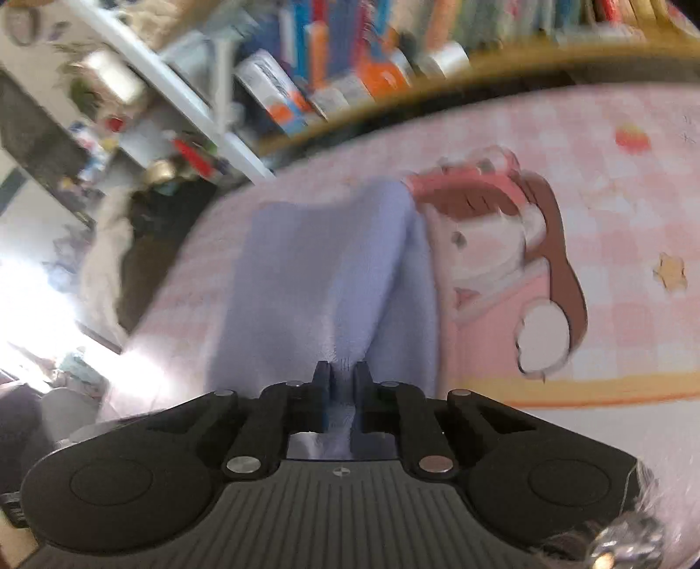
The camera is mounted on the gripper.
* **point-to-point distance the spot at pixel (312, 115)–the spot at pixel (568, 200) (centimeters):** 39.6
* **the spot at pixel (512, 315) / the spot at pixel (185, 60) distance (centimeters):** 65.2
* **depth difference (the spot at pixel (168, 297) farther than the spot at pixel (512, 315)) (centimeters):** 34.8
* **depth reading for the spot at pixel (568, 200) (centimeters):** 18.4
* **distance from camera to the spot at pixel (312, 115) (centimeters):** 45.2
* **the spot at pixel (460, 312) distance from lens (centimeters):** 19.4
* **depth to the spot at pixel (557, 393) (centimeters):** 13.3
